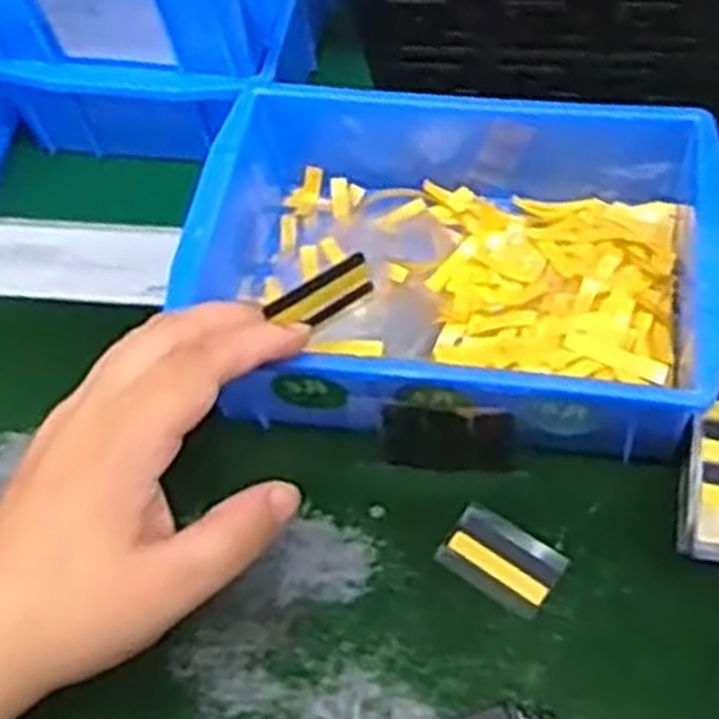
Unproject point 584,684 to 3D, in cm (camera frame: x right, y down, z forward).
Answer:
(7.8, 11.1, 36.0)

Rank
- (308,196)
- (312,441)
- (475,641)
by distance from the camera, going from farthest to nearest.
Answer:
(308,196)
(312,441)
(475,641)

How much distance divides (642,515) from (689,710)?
0.07 meters

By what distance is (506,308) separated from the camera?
1.374 ft

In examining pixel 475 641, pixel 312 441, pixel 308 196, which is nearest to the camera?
pixel 475 641

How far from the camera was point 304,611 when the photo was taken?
384mm

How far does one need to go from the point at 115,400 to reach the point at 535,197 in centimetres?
20.6

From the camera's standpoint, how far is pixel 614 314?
1.286 ft

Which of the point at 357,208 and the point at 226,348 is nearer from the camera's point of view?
the point at 226,348

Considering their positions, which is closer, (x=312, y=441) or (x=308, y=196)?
(x=312, y=441)

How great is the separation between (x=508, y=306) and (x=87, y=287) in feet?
0.60

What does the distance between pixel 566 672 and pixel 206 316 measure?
0.17m

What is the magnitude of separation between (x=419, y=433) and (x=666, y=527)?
9.8cm

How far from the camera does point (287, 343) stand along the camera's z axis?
352mm

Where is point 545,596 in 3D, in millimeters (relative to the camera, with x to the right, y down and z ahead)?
(67, 85, 375)

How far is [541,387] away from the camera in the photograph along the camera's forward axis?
36.3cm

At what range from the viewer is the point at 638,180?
1.427 feet

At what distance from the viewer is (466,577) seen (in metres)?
0.38

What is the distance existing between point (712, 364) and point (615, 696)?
0.12m

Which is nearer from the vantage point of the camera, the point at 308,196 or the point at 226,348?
the point at 226,348

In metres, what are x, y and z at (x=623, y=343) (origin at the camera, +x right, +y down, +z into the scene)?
(0.101, -0.006, 0.387)

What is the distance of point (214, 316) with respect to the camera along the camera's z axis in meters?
0.35

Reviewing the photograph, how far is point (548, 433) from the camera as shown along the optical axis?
379mm
